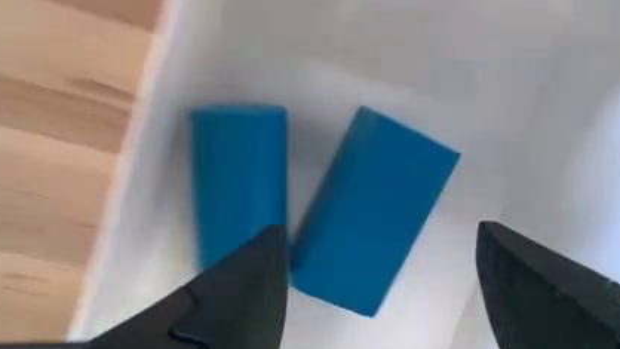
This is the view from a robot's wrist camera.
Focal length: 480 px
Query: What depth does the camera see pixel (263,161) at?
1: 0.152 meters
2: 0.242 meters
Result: 1
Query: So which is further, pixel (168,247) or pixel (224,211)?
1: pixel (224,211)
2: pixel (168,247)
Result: 2
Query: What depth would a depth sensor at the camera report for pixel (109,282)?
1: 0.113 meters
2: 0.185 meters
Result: 2
